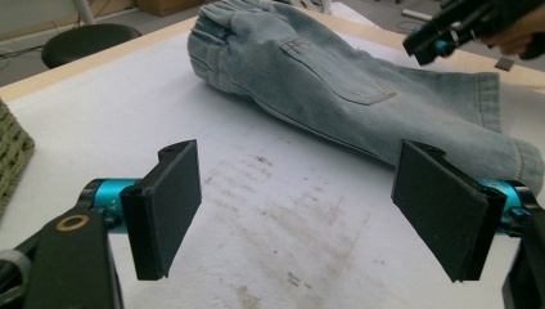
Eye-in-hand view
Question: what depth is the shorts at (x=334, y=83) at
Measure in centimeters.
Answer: ~25.1 centimeters.

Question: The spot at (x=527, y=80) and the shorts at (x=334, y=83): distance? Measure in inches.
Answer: ~14.3 inches.

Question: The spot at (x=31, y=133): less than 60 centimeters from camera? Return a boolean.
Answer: True

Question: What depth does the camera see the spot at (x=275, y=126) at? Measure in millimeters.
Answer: ~281 millimeters.

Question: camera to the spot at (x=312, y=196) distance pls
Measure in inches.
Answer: ~8.7 inches.

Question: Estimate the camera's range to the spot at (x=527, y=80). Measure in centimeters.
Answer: ~41.1 centimeters.

